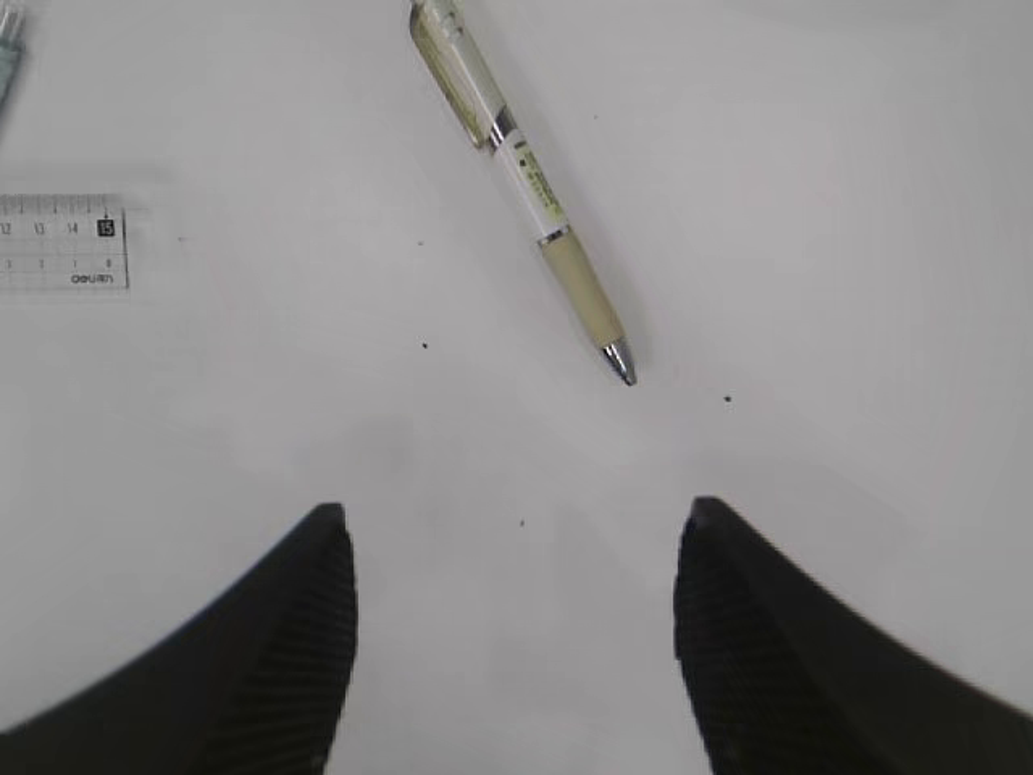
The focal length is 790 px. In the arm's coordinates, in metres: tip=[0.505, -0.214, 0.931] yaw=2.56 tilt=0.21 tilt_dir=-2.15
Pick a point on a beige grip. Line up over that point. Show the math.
Beige grip: at (565, 254)
Going straight down, the gripper lands at: (504, 344)
Offset right in the picture ≈ 0.019 m
Offset up in the picture ≈ 0.029 m
Picture right, in the arm's axes = (cos(yaw), sin(yaw)) = (cos(2.56), sin(2.56)) = (-0.836, 0.549)
Picture up, in the arm's axes = (-sin(yaw), cos(yaw)) = (-0.549, -0.836)
Move = offset right × picture right + offset up × picture up = 0.019 × (-0.836, 0.549) + 0.029 × (-0.549, -0.836) = (-0.032, -0.014) m
Target = tip + move = (0.505, -0.214) + (-0.032, -0.014) = (0.473, -0.228) m
Distance to move = √((-0.032)² + (-0.014)²) = 0.035 m
Lined up already (within 0.02 m)? 0.035 ≥ 0.02, so no
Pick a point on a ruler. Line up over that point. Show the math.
Ruler: at (62, 241)
Going straight down, the gripper lands at: (504, 344)
Offset right in the picture ≈ -0.133 m
Offset up in the picture ≈ 0.033 m
Picture right, in the arm's axes = (cos(yaw), sin(yaw)) = (cos(2.56), sin(2.56)) = (-0.836, 0.549)
Picture up, in the arm's axes = (-sin(yaw), cos(yaw)) = (-0.549, -0.836)
Move = offset right × picture right + offset up × picture up = -0.133 × (-0.836, 0.549) + 0.033 × (-0.549, -0.836) = (0.093, -0.101) m
Target = tip + move = (0.505, -0.214) + (0.093, -0.101) = (0.598, -0.315) m
Distance to move = √(0.093² + (-0.101)²) = 0.137 m
Lined up already (within 0.02 m)? 0.137 ≥ 0.02, so no
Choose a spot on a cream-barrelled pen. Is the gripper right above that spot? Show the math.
Cream-barrelled pen: at (443, 39)
Going straight down, the gripper lands at: (504, 344)
Offset right in the picture ≈ -0.018 m
Offset up in the picture ≈ 0.092 m
Picture right, in the arm's axes = (cos(yaw), sin(yaw)) = (cos(2.56), sin(2.56)) = (-0.836, 0.549)
Picture up, in the arm's axes = (-sin(yaw), cos(yaw)) = (-0.549, -0.836)
Move = offset right × picture right + offset up × picture up = -0.018 × (-0.836, 0.549) + 0.092 × (-0.549, -0.836) = (-0.035, -0.087) m
Target = tip + move = (0.505, -0.214) + (-0.035, -0.087) = (0.470, -0.301) m
Distance to move = √((-0.035)² + (-0.087)²) = 0.094 m
Lined up (within 0.02 m)? 0.094 ≥ 0.02, so no
